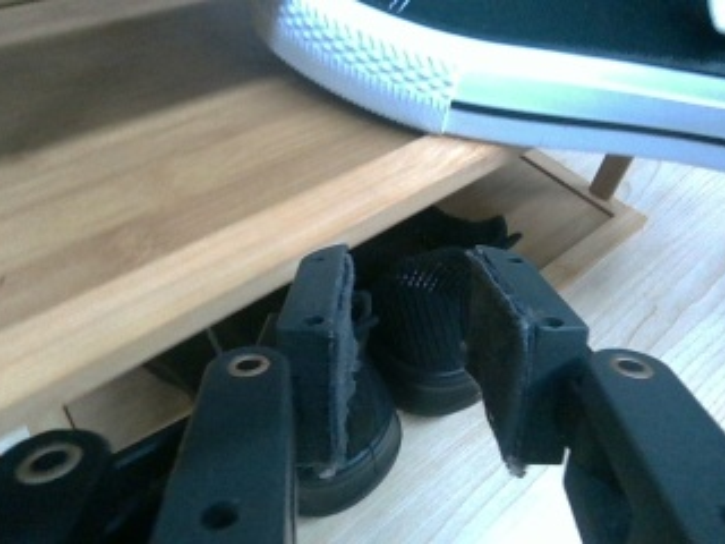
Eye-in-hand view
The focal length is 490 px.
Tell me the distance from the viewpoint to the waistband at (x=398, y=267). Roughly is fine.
I can't see the waistband here.
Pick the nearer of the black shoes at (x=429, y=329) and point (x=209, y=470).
The closer one is point (x=209, y=470).
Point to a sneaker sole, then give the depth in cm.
(x=565, y=80), 15 cm
